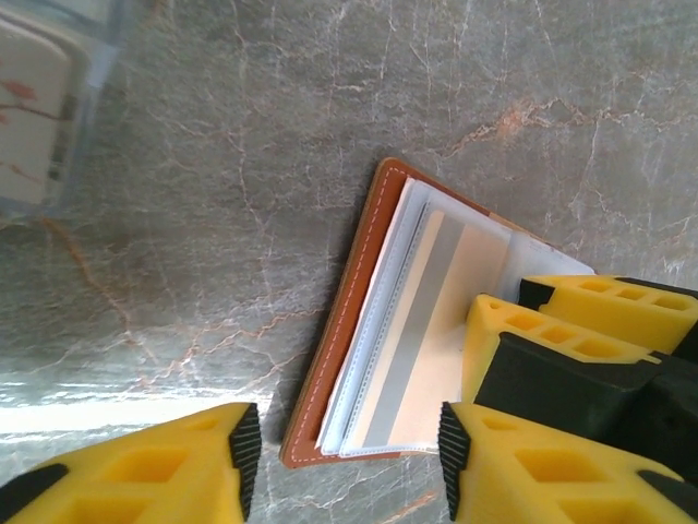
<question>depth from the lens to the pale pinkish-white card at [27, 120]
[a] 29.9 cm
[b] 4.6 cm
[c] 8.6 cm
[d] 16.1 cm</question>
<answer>c</answer>
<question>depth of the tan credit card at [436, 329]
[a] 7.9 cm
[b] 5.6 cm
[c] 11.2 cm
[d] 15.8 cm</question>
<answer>d</answer>
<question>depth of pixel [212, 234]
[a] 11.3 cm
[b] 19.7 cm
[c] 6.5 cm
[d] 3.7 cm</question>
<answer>a</answer>
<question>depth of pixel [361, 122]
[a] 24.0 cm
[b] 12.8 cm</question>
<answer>b</answer>
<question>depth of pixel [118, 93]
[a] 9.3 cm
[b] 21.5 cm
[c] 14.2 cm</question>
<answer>a</answer>
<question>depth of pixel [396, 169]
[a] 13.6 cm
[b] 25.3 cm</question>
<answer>a</answer>
